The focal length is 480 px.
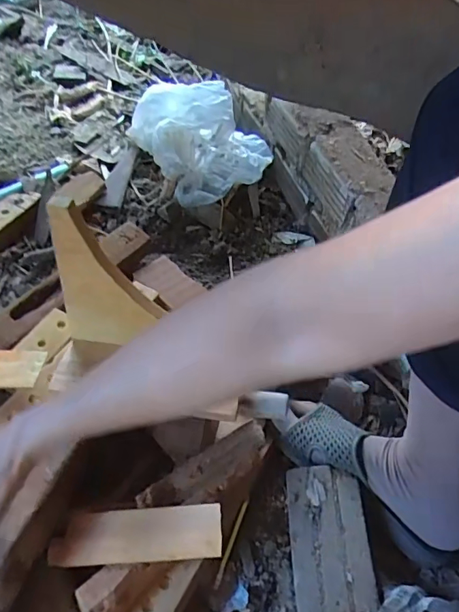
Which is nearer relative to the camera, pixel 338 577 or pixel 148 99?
pixel 338 577

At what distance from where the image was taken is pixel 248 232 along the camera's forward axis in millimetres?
834

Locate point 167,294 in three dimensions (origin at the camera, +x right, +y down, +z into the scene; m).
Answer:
(-0.086, -0.017, 0.665)

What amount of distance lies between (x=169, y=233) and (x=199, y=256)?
0.07 m

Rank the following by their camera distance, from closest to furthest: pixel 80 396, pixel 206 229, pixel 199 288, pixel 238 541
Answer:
pixel 80 396 → pixel 238 541 → pixel 199 288 → pixel 206 229

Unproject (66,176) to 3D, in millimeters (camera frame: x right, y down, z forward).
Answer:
(-276, -220, 812)

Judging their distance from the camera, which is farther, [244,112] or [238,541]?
[244,112]

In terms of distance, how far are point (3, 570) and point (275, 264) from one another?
34.8cm

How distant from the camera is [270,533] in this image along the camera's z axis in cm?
50.6

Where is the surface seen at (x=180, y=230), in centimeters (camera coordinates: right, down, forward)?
(-8.1, -12.4, 79.2)

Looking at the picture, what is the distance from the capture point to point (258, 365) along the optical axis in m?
0.28

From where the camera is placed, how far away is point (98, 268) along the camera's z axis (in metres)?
0.50

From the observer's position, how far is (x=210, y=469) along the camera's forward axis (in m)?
0.51

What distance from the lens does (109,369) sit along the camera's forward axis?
316mm

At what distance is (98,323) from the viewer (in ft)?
1.82

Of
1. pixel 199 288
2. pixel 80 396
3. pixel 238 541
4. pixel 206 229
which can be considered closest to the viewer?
pixel 80 396

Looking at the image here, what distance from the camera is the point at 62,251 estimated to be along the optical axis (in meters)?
0.48

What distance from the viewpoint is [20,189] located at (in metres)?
0.77

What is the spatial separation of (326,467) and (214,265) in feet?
1.21

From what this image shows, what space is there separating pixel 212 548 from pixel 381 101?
1.435 ft

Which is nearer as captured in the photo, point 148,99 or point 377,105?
point 377,105

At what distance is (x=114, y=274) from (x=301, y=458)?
0.951 ft

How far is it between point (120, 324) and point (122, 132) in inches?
21.07
